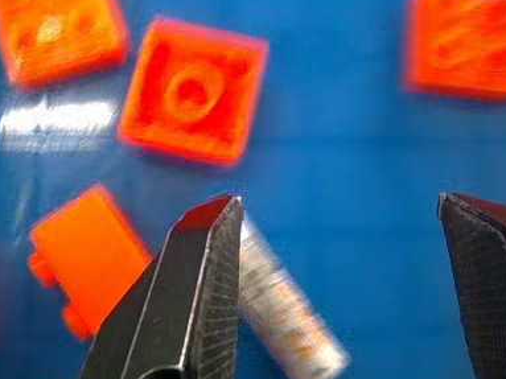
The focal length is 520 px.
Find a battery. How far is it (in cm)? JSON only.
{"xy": [291, 316], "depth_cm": 12.9}
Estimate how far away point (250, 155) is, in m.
0.15
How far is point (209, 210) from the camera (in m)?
0.10
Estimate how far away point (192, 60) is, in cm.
14.1
